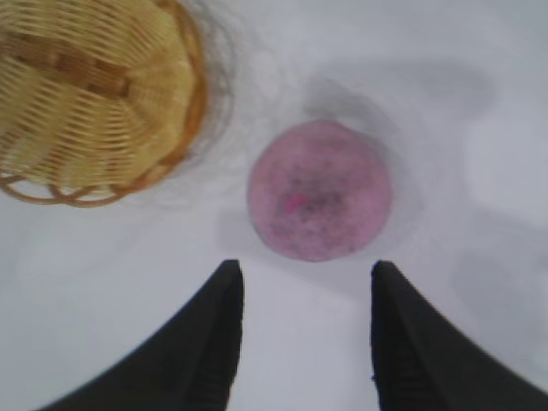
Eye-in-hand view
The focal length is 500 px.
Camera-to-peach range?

0.190 m

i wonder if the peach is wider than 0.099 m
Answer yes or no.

no

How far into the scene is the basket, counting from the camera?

0.243 m

